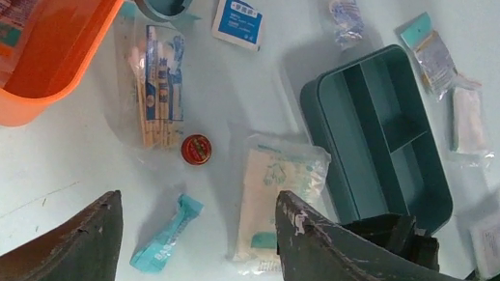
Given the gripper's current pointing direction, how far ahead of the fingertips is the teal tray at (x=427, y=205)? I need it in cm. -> about 18.5 cm
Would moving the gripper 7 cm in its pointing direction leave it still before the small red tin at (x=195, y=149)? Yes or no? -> yes
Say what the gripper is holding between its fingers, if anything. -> The black fingers are spread apart and don't appear to be holding anything.
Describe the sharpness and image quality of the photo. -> The photo is somewhat soft and low in resolution, so fine details and small print are hard to make out.
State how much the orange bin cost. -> Can't tell from the photo.
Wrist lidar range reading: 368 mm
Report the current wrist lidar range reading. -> The wrist lidar range reading is 368 mm.
